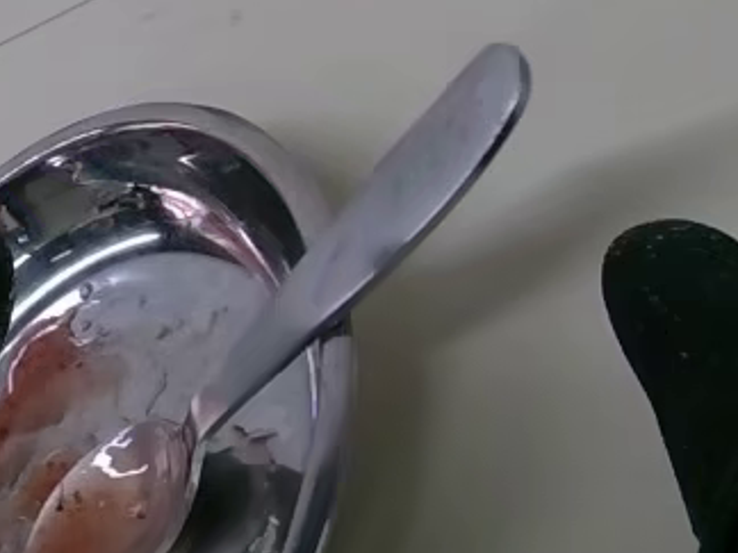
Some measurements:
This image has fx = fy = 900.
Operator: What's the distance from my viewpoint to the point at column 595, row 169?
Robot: 6.3 in
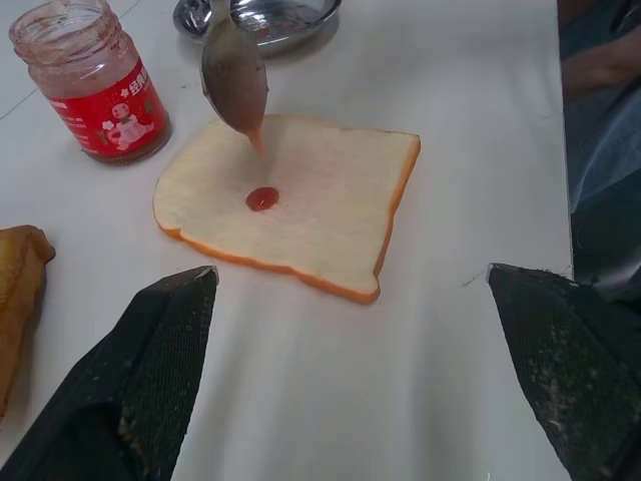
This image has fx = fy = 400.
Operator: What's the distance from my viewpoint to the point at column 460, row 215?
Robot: 8.1 in
